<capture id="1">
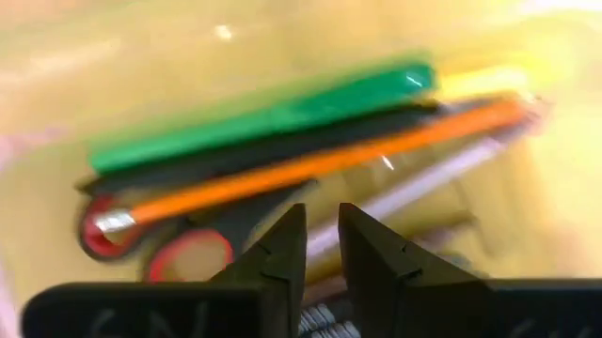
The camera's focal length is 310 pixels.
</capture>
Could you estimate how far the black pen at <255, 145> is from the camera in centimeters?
12.3
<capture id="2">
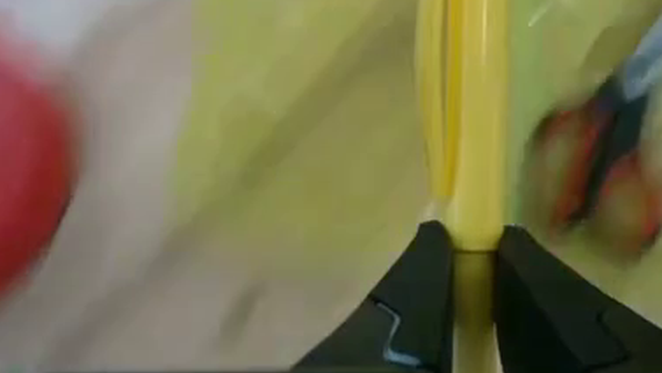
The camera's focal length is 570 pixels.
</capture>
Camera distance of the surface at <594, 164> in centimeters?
26.0
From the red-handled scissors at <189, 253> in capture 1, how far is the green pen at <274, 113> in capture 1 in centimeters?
7.0
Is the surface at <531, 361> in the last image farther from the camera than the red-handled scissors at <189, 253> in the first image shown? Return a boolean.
False
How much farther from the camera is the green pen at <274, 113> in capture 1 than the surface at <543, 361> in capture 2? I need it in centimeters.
4.8
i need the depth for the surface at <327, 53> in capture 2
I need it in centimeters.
28.5
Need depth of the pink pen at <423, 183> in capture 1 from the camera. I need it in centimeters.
12.9
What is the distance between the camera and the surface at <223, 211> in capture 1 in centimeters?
12.9
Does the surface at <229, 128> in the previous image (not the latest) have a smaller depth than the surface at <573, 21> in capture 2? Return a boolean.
True
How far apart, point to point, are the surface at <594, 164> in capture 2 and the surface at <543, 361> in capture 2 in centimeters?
21.5
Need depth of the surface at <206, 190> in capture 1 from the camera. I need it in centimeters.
12.5
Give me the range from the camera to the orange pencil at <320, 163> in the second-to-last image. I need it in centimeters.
11.9
